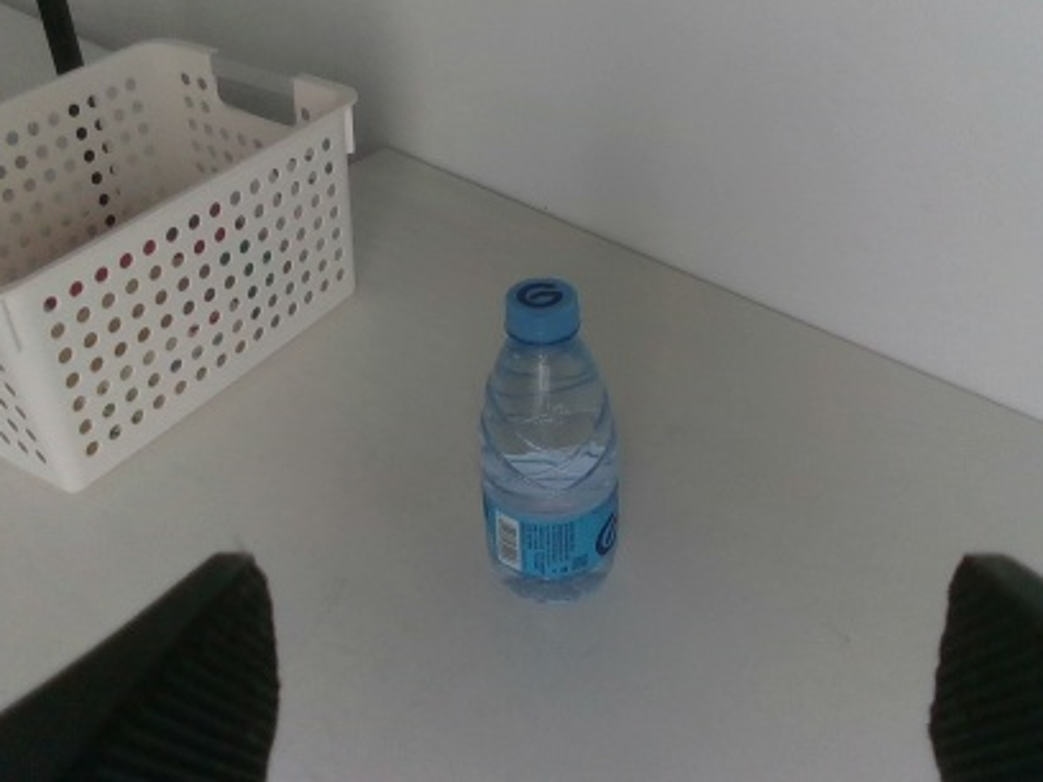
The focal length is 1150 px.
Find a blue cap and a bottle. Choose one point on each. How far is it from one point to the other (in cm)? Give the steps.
Blue cap: at (540, 300), depth ≈ 50.5 cm
Bottle: at (545, 412), depth ≈ 49.4 cm
Difference across the image ≈ 4.9 cm
Depth difference = 50.5 − 49.4 = 1.1 cm
Total distance = √(difference across the image² + depth difference²) = √(4.9² + 1.1²) = 5.0 cm
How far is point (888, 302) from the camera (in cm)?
68.4
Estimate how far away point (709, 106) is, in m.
0.700
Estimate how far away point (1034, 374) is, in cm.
64.6
